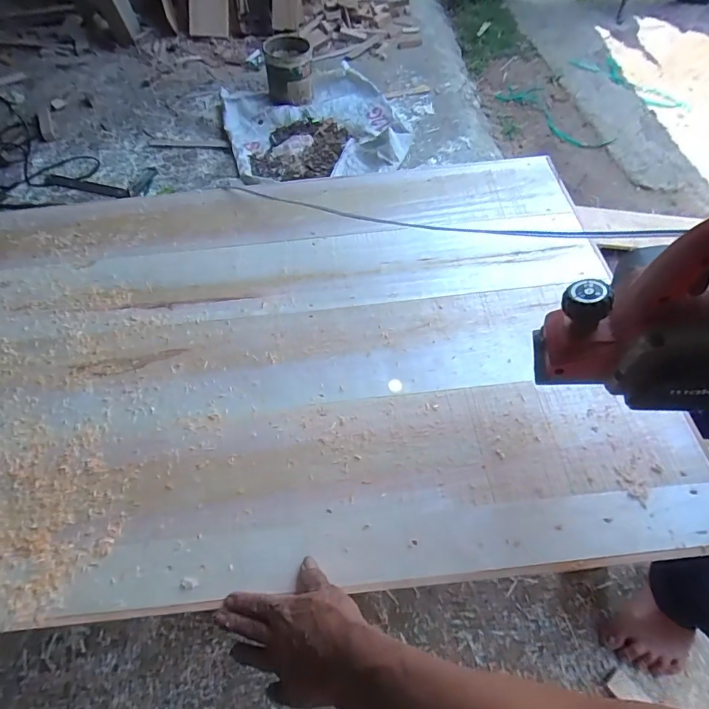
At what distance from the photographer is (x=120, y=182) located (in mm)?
1390

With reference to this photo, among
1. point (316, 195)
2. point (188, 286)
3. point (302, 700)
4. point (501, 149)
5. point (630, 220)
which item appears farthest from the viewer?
point (501, 149)

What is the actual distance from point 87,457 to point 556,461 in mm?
600

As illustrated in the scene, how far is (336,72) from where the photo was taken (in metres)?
1.682

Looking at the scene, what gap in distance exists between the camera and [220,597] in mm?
464

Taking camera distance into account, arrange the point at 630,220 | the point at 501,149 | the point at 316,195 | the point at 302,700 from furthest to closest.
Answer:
the point at 501,149, the point at 630,220, the point at 316,195, the point at 302,700

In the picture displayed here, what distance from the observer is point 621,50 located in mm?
2056

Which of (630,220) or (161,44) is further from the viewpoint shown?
(161,44)

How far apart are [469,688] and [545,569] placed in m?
0.264

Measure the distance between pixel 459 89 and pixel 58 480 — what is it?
192.8 centimetres

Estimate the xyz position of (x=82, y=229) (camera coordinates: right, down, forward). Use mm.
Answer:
(-498, -230, 775)

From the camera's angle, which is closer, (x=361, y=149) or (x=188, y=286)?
(x=188, y=286)

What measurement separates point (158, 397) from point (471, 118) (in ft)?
5.187

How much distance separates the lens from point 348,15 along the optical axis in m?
1.902

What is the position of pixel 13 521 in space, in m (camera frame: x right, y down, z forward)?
(-0.414, 0.203, 0.514)

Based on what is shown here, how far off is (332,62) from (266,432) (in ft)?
5.799

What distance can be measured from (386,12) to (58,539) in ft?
8.078

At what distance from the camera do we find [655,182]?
4.830ft

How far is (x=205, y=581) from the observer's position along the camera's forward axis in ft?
1.551

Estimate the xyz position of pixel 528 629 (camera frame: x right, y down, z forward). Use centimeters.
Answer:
(29.7, 47.0, 72.2)

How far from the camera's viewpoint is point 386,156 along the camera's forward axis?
1373 millimetres

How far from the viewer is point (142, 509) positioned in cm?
51.6

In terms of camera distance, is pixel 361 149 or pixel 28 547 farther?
pixel 361 149
